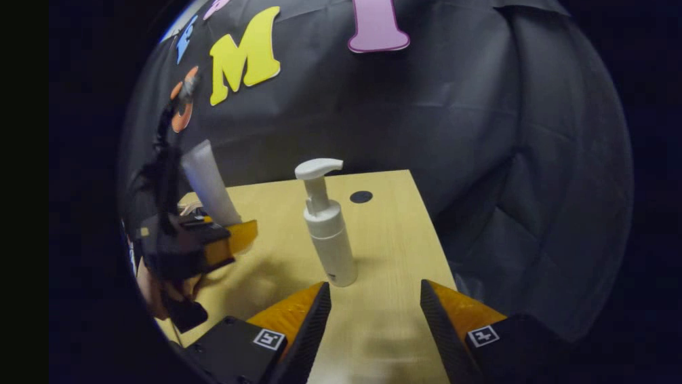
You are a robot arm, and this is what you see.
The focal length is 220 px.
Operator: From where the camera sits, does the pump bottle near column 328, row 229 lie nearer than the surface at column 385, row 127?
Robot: Yes.
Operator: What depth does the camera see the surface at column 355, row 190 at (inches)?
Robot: 23.9 in.
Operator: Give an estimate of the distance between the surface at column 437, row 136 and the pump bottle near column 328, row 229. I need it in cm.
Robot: 54.6 cm.
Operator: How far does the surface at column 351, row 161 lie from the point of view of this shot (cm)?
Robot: 70.8 cm.
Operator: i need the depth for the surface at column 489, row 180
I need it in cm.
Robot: 67.9 cm.
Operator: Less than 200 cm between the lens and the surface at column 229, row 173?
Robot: Yes.
